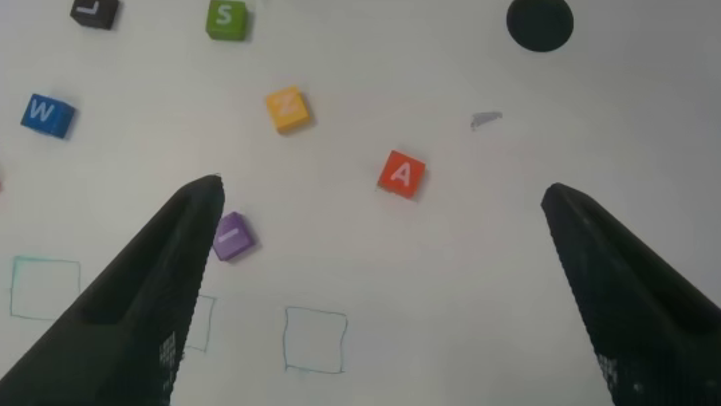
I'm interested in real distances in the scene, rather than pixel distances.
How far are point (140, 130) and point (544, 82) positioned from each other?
0.354 meters

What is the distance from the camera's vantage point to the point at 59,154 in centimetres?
36.8

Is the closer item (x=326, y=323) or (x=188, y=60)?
(x=326, y=323)

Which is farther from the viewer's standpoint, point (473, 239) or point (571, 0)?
point (571, 0)

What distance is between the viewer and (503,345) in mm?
349

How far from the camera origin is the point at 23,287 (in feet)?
1.150

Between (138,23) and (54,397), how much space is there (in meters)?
0.408

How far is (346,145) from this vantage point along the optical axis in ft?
1.223

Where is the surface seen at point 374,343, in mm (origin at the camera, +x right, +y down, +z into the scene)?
(11, 113, 347)

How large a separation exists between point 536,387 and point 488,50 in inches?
11.25

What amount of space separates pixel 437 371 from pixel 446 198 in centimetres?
14.0

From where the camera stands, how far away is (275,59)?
1.259ft

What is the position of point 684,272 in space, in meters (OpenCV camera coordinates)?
(0.266, 0.057, 0.360)

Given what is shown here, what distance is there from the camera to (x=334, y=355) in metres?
0.346

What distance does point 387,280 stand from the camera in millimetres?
356

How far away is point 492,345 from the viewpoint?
34.9cm

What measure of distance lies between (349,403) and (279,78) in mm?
278

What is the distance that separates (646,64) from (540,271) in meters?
0.207

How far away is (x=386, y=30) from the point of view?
1.277 ft

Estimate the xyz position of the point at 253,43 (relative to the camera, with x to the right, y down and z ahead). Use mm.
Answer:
(-95, -141, 386)

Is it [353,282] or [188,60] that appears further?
[188,60]
